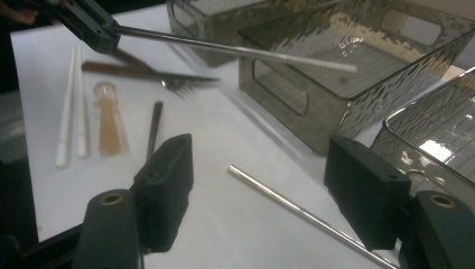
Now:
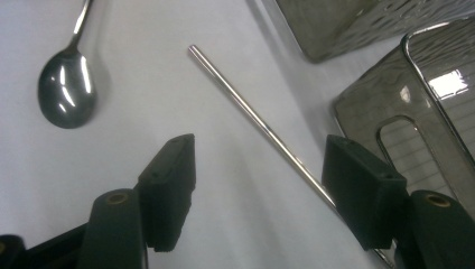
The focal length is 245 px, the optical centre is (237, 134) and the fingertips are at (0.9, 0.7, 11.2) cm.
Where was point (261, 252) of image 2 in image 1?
out of view
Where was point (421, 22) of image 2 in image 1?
[386, 112]
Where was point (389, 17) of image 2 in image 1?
[364, 113]
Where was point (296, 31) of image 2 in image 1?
[302, 138]
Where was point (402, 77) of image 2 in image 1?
[397, 147]
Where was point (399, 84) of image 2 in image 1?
[397, 152]
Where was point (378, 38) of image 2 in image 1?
[362, 128]
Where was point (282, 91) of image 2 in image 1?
[309, 182]
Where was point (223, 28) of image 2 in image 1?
[248, 148]
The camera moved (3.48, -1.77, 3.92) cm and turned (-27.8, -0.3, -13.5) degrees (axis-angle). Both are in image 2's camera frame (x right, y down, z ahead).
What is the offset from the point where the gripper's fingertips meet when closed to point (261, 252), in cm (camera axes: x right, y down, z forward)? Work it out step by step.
In image 1: out of view, so can't triangulate
Estimated depth ≈ 15.8 cm
Right of the camera = (x - centre x) × depth / focal length = (261 - 237) × 15.8 / 245 = 1.5 cm
Down from the camera = (y - centre y) × depth / focal length = (252 - 134) × 15.8 / 245 = 7.6 cm
From the fingertips = (right, down, depth) - fingertips = (1.5, 7.6, 15.8) - (0.9, 0.7, 11.2) = (0.6, 6.9, 4.6) cm
Between the fingers? no
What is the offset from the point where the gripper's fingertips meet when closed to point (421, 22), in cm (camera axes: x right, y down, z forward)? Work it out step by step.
In image 1: (386, 112)
Lens distortion: small
Corrected for the turn = (386, 112) rotated by (27.8, 0.3, 13.5) degrees = (425, 22)
Parallax in x = 425 - 421 = 4 px, too small to triangulate
Estimated depth ≈ 20.2 cm
Right of the camera ≈ 15.4 cm
Down from the camera ≈ -9.3 cm
From the fingertips = (right, down, depth) - fingertips = (15.4, -9.3, 20.2) - (0.9, 0.7, 11.2) = (14.5, -10.0, 9.0) cm
Between the fingers? no
